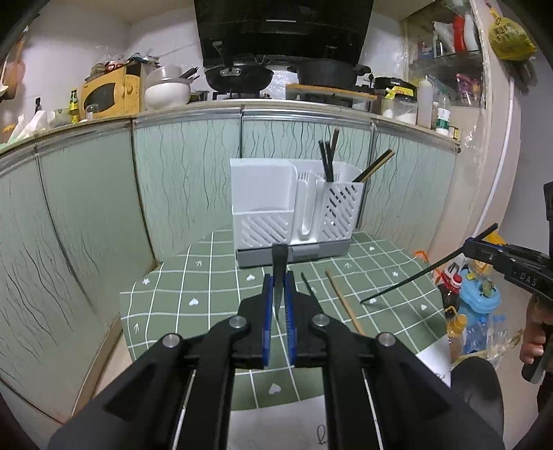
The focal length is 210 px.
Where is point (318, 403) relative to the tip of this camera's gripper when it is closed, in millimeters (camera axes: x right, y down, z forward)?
(49, 164, 49)

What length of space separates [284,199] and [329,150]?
115 mm

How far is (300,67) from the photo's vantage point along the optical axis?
0.771 metres

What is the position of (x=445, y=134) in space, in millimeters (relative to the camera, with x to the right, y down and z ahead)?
(718, -402, 620)

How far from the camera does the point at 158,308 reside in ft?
0.917

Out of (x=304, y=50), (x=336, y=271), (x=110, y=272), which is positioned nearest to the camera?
(x=336, y=271)

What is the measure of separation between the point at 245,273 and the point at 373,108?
104.6 centimetres

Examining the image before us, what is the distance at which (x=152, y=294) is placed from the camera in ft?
0.990

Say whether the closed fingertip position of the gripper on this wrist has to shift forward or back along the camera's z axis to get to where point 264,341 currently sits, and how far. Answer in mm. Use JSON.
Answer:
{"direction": "back", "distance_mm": 58}

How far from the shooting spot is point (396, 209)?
746mm

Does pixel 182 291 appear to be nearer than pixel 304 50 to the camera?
Yes

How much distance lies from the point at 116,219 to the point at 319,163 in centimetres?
71.9

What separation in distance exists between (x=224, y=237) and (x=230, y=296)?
0.183 meters

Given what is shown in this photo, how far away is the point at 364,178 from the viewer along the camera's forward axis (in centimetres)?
35.6

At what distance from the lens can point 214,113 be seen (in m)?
0.615

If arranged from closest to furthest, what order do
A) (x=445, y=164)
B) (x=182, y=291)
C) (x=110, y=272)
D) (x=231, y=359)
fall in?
(x=231, y=359) → (x=182, y=291) → (x=110, y=272) → (x=445, y=164)

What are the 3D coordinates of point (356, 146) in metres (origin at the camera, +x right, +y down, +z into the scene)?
(0.278, -0.285, 0.656)

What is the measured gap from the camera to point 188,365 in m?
0.063

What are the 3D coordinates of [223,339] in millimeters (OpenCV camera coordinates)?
(-19, 40, 68)

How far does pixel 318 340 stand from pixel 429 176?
883mm

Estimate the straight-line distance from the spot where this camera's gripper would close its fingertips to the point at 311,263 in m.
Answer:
0.291

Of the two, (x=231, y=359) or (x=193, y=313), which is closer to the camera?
(x=231, y=359)

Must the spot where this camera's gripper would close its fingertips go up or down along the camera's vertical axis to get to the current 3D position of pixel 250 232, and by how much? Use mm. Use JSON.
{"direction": "up", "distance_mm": 30}

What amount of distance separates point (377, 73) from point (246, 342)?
146.3cm

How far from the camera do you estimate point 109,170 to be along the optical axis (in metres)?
0.556

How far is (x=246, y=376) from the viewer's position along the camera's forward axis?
0.209 metres

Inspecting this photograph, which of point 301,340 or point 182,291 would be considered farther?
point 182,291
